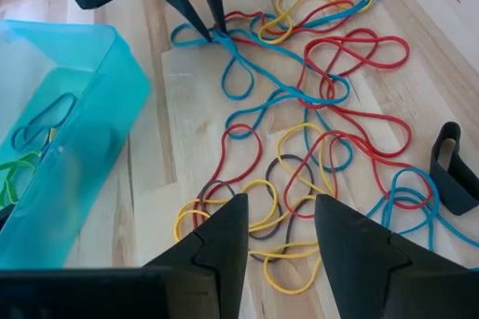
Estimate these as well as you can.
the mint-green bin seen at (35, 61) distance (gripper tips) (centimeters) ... 39.6
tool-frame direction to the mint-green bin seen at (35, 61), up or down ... up
